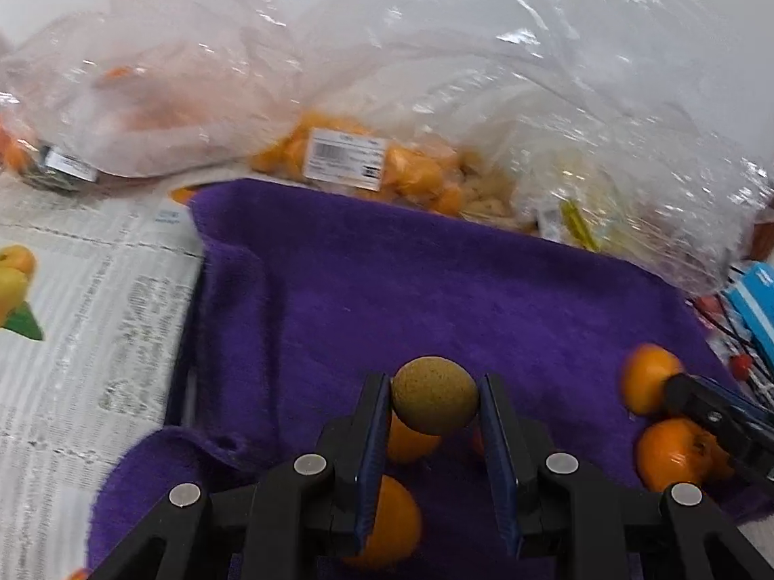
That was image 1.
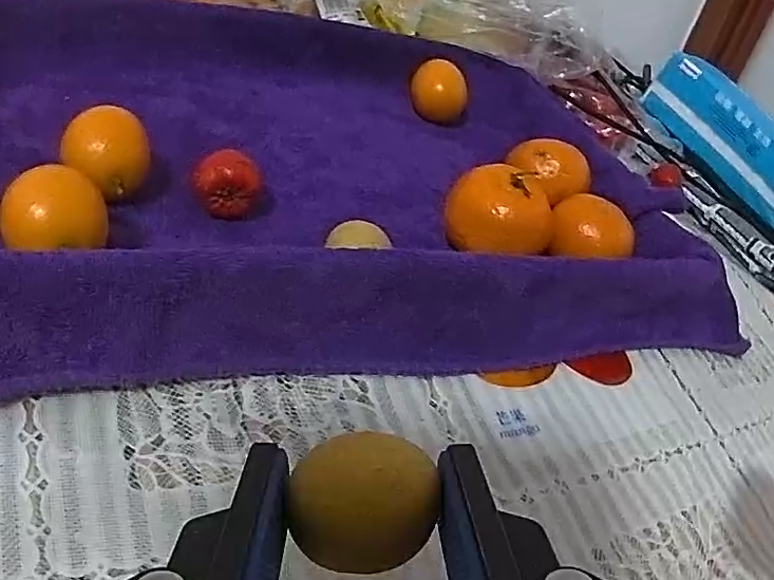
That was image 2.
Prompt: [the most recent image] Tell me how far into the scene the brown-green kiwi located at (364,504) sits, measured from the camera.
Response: 104 mm from the camera.

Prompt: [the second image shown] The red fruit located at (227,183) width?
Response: 25 mm wide.

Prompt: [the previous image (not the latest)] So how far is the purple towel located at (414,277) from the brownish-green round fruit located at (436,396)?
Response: Roughly 140 mm in a straight line.

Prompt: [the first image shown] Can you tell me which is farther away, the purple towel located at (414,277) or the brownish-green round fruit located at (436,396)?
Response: The purple towel is more distant.

